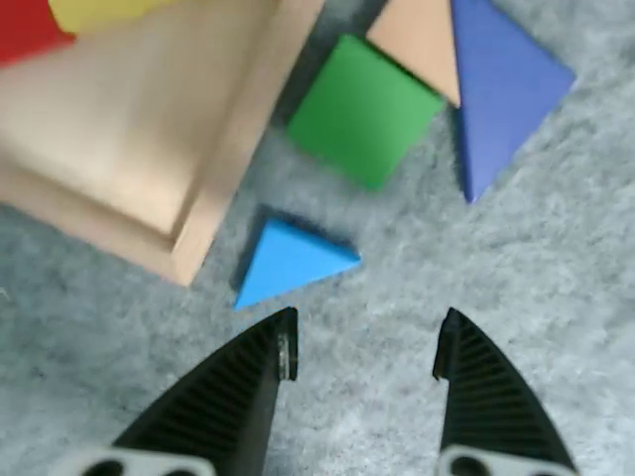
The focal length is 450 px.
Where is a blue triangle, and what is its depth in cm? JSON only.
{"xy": [512, 81], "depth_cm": 13.2}
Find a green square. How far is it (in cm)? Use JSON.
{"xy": [364, 109], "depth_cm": 13.6}
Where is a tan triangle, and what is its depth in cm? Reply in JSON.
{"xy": [413, 32], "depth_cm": 12.9}
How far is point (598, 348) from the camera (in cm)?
17.2
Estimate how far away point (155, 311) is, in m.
0.169
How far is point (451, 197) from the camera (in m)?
0.154
